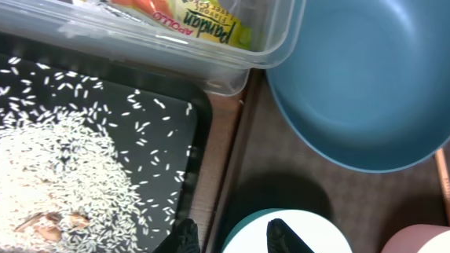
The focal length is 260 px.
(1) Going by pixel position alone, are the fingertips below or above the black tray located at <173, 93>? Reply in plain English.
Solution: The fingertips appear below the black tray located at <173, 93> in the image.
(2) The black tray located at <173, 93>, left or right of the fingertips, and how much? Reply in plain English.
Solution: 5.0 cm left to line up with the black tray located at <173, 93>.
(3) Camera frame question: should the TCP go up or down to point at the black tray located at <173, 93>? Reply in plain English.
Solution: Go up to aim at the black tray located at <173, 93>.
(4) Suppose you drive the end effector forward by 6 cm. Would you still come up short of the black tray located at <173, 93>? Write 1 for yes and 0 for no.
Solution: 1
